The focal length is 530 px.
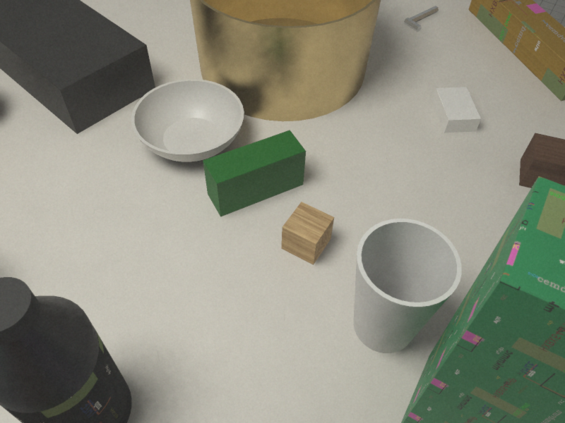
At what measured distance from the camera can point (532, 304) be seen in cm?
20.8

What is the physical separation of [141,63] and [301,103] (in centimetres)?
17.4

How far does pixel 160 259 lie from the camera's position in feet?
1.497

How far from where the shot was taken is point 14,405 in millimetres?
274

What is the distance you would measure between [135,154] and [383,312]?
1.014 feet

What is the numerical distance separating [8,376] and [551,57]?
60.6cm

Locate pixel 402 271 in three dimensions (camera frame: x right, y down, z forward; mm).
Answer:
(92, 46, 403)

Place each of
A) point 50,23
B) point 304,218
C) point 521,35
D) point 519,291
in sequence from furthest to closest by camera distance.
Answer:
point 521,35
point 50,23
point 304,218
point 519,291

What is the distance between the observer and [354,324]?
417 mm

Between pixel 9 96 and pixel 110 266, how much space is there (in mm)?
267

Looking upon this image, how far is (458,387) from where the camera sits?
0.285 meters

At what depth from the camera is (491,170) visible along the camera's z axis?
529 millimetres

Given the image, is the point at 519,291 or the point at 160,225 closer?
the point at 519,291

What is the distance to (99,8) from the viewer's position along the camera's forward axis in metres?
0.691

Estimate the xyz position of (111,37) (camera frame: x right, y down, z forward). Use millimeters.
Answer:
(-179, -183, 554)

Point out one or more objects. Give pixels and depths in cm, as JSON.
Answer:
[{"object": "hex key", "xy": [419, 17], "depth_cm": 68.6}, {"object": "bowl", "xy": [188, 119], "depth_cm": 55.9}, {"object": "block", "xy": [254, 172], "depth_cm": 46.2}]

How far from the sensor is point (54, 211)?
48.5 cm

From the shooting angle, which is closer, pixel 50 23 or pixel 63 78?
pixel 63 78
